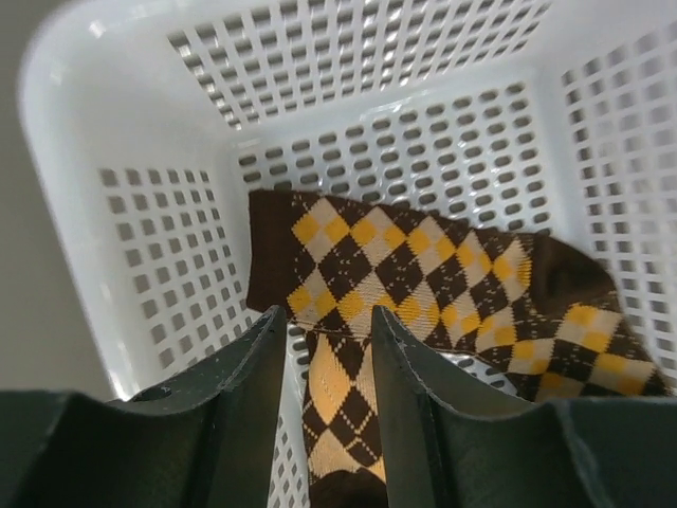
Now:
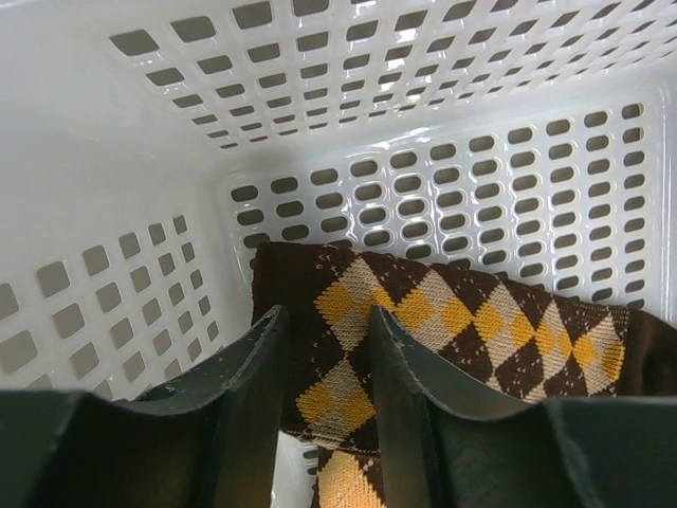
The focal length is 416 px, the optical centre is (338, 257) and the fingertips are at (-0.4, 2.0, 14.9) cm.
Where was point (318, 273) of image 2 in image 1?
[293, 208]
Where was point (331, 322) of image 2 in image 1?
[304, 242]
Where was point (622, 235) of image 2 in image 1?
[523, 178]
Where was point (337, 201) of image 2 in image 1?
[311, 162]
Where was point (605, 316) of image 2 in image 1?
[514, 240]
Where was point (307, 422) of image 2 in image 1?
[294, 313]
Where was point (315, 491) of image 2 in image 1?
[306, 379]
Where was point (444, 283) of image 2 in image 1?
[386, 214]
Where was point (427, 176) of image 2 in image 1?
[372, 141]
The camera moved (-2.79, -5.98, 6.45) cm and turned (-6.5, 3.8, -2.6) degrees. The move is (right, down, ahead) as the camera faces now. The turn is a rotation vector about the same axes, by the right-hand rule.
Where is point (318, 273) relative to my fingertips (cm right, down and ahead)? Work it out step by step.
Same point in image 1: (293, 208)
Lens distortion: small
Without the rotation = (293, 208) rotated by (6.5, -3.8, 2.6) degrees = (267, 156)
Parallax in y = 156 - 273 = -117 px
Pixels from centre = 156 - 257 = -101 px
Depth = (focal length * move down - pixels from centre * move ahead) / parallax = (416 * (-5.98) - (-101) * 6.45) / (-117) = (-2487.68 - (-651.45)) / (-117) = -1836.23 / (-117) = 15.7 cm
Right of the camera = (x - centre x) * depth / focal length = (318 - 338) * 15.7 / 416 = -0.8 cm
Down from the camera = (y - centre y) * depth / focal length = (273 - 257) * 15.7 / 416 = 0.6 cm
From the fingertips = (right, down, depth) - fingertips = (-0.8, 0.6, 15.7) - (-0.4, 2.0, 14.9) = (-0.4, -1.4, 0.8) cm
Between the fingers? no
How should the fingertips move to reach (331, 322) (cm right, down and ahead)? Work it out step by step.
Same point in image 1: (304, 242)
Lens distortion: small
Without the rotation = (304, 242) rotated by (6.5, -3.8, 2.6) degrees = (277, 192)
Parallax in y = 192 - 322 = -130 px
Pixels from centre = 192 - 257 = -65 px
Depth = (focal length * move down - pixels from centre * move ahead) / parallax = (416 * (-5.98) - (-65) * 6.45) / (-130) = (-2487.68 - (-419.25)) / (-130) = -2068.43 / (-130) = 15.9 cm
Right of the camera = (x - centre x) * depth / focal length = (331 - 338) * 15.9 / 416 = -0.3 cm
Down from the camera = (y - centre y) * depth / focal length = (322 - 257) * 15.9 / 416 = 2.5 cm
From the fingertips = (right, down, depth) - fingertips = (-0.3, 2.5, 15.9) - (-0.4, 2.0, 14.9) = (0.1, 0.5, 1.0) cm
Between the fingers? maybe
